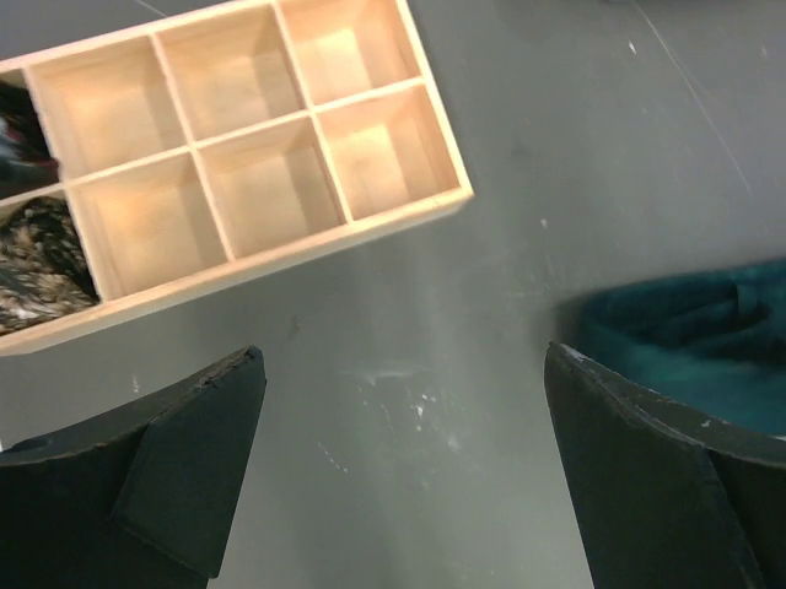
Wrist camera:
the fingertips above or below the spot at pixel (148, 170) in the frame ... below
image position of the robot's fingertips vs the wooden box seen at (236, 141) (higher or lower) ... lower
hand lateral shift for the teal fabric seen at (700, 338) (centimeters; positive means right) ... 22.4
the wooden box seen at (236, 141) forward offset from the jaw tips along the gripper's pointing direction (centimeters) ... 17.9
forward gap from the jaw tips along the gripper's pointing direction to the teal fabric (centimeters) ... 12.6
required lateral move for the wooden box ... left
